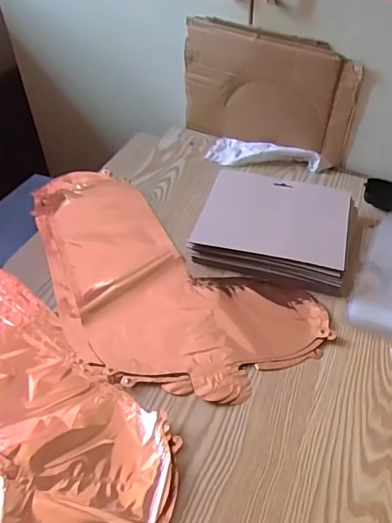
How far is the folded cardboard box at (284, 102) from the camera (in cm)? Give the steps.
Opposite edges: (184, 72), (354, 111)
Physical span ≈ 27.7 cm
Apparent span = √((354 − 184)² + (111 − 72)²) = 174 px
Focal length ≈ 460 px
Distance from the camera = focal length × physical span / apparent span = 460 × 27.7 / 174 = 73.2 cm
